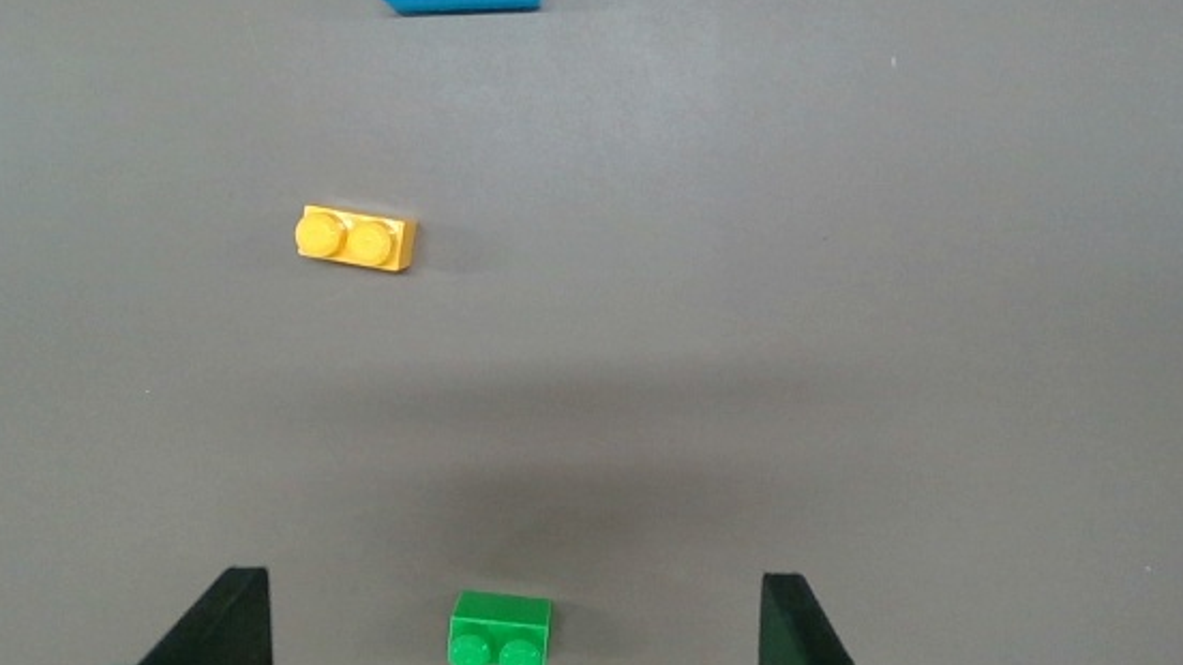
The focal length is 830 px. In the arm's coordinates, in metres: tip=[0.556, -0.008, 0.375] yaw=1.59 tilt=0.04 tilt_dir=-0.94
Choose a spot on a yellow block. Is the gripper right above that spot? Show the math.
Yellow block: pixel (339, 234)
Going straight down, the gripper lands at: (576, 305)
Gap right in the image ≈ -0.139 m
Gap up in the image ≈ 0.053 m
Image right, in the arm's axes = (cos(yaw), sin(yaw)) = (cos(1.59), sin(1.59)) = (-0.019, 1.000)
Image up, in the arm's axes = (-sin(yaw), cos(yaw)) = (-1.000, -0.019)
Move = gap right · image right + gap up · image up = -0.139 · (-0.019, 1.000) + 0.053 · (-1.000, -0.019) = (-0.050, -0.140) m
Target = tip + move = (0.556, -0.008) + (-0.050, -0.140) = (0.506, -0.148) m
Distance to move = √((-0.050)² + (-0.140)²) = 0.149 m
Lined up (within 0.02 m)? 0.149 ≥ 0.02, so no
